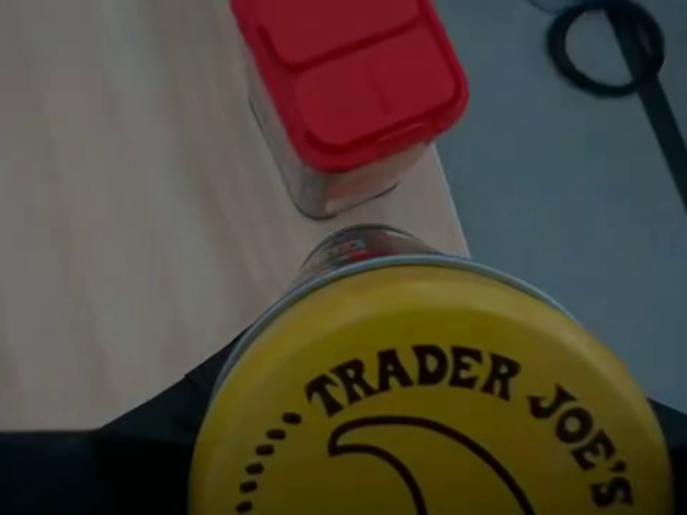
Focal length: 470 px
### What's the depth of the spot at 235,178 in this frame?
About 19.1 centimetres.

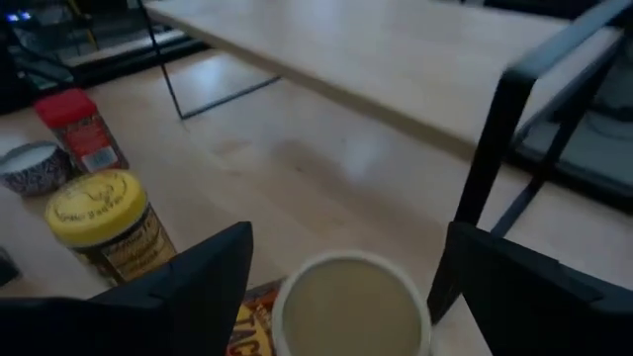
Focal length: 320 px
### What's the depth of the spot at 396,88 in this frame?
About 18.1 centimetres.

